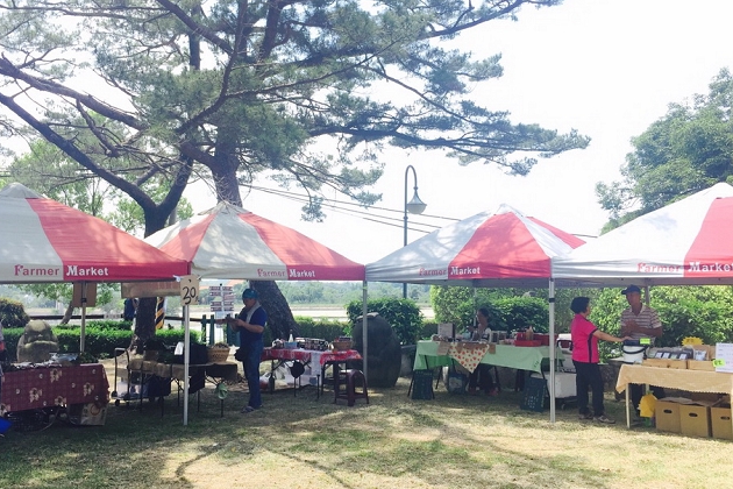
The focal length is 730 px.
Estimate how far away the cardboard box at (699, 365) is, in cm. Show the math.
Endpoints: (687, 364), (714, 366)
Physical span ≈ 28.5 cm
Span in the image = √((714 − 687)² + (366 − 364)²) = 27 px
Distance from the camera = focal length × physical span ÷ span in the image = 730 × 28.5 ÷ 27 = 770.6 cm
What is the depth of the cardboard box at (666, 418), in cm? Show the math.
Endpoints: (668, 399), (668, 433)
Physical span ≈ 36.9 cm
Span in the image = 433 − 399 = 34 px
Distance from the camera = focal length × physical span ÷ span in the image = 730 × 36.9 ÷ 34 = 792.3 cm
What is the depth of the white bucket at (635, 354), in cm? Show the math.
Endpoints: (622, 354), (644, 354)
Physical span ≈ 25.3 cm
Span in the image = 644 − 622 = 22 px
Distance from the camera = focal length × physical span ÷ span in the image = 730 × 25.3 ÷ 22 = 839.5 cm
